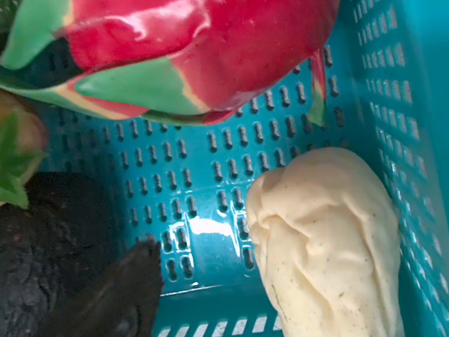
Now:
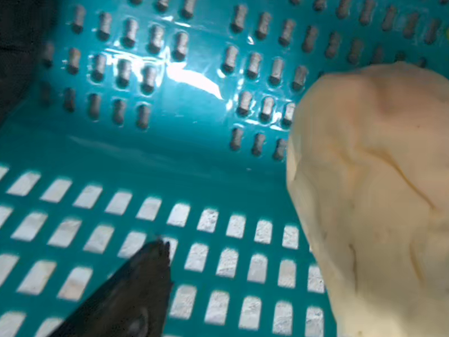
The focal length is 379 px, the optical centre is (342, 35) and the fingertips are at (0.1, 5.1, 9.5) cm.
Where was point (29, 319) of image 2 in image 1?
out of view
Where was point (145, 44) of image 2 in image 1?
[172, 215]
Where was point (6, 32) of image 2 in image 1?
[85, 237]
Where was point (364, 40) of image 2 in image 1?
[299, 145]
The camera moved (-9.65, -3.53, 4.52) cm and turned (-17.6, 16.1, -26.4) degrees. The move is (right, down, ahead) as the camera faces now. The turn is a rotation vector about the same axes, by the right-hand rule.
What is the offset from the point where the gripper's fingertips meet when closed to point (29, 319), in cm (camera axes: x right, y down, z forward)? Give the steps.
In image 1: out of view, so can't triangulate
Depth by eye ≈ 10.6 cm
Right of the camera ≈ -8.8 cm
Down from the camera ≈ 7.4 cm
Offset = (right, down, depth) − fingertips = (-8.8, 7.4, 10.6) − (0.1, 5.1, 9.5) = (-8.9, 2.3, 1.1) cm
Would the fingertips close on that exact spot? no
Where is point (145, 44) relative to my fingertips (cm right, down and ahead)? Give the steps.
In image 1: (172, 215)
Lens distortion: small
Without the rotation = (172, 215) rotated by (17.6, -16.1, 26.4) degrees = (-7, -17)
Shift in x = -7 − 145 = -152 px
Pixels from centre = -7 − 342 = -349 px
Depth = (focal length × move right − pixels from centre × move ahead) / shift = (379 × (-9.65) − (-349) × 4.52) / (-152) = (-3657.35 − (-1577.48)) / (-152) = -2079.87 / (-152) = 13.7 cm
Right of the camera = (x − centre x) × depth / focal length = (145 − 342) × 13.7 / 379 = -7.1 cm
Down from the camera = (y − centre y) × depth / focal length = (44 − 35) × 13.7 / 379 = 0.3 cm
Offset = (right, down, depth) − fingertips = (-7.1, 0.3, 13.7) − (0.1, 5.1, 9.5) = (-7.2, -4.8, 4.2) cm
Would the fingertips close on that exact spot? no
